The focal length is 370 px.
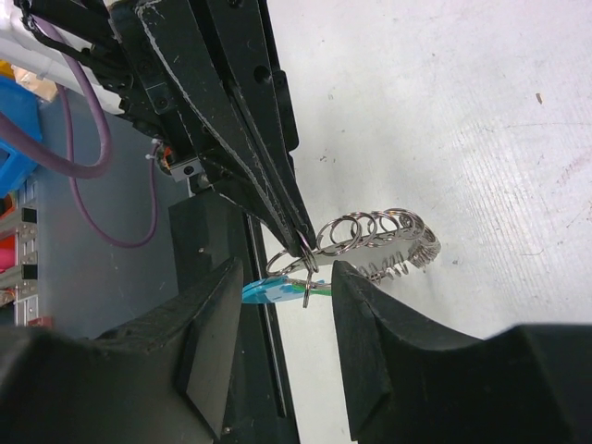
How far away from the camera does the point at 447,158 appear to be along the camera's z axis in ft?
1.307

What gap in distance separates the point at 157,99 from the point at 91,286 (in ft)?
1.915

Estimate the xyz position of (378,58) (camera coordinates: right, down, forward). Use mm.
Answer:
(106, -203, 454)

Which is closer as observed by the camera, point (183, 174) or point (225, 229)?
point (183, 174)

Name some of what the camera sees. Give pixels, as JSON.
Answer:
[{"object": "keyring", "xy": [370, 236]}]

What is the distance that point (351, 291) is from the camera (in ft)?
0.341

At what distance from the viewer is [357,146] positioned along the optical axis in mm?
449

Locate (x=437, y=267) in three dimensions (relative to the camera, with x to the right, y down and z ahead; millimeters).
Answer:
(153, 50, 385)

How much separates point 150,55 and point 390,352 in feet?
0.536

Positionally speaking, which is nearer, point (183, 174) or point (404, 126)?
point (183, 174)

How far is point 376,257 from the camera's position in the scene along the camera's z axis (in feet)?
0.633

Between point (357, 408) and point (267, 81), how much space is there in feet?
0.445

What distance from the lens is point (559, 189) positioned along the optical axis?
34.6cm

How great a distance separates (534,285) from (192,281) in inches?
16.72

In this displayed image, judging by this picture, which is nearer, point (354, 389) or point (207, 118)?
point (354, 389)

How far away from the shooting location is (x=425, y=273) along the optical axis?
0.390 metres

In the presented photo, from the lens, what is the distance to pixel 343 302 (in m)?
0.111

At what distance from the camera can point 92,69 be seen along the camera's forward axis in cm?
27.7
